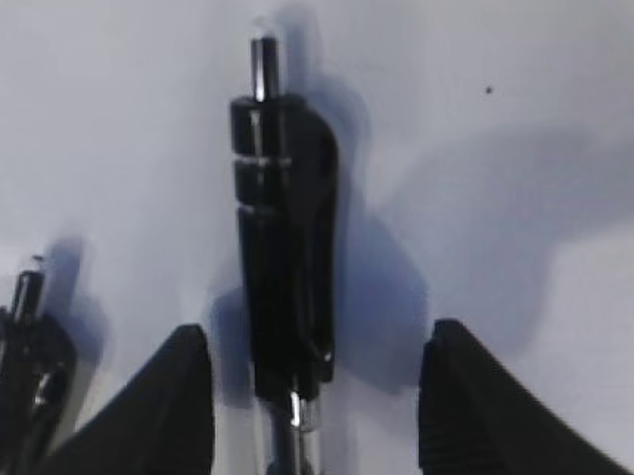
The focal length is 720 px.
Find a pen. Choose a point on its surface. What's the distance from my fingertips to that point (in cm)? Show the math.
Where the fingertips would meet: at (311, 343), depth ≈ 12.1 cm
Pen: at (283, 145), depth ≈ 10.6 cm
Forward = object depth - fingertip depth = 10.6 - 12.1 = -1.5 cm
Right of the fingertips ≈ -0.4 cm
Down from the fingertips ≈ -3.2 cm
Distance = √(forward² + right² + down²) = √((-1.5)² + (-0.4)² + (-3.2)²) = 3.6 cm
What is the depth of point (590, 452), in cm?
8.1
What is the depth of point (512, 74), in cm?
11.1
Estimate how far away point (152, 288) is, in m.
0.123
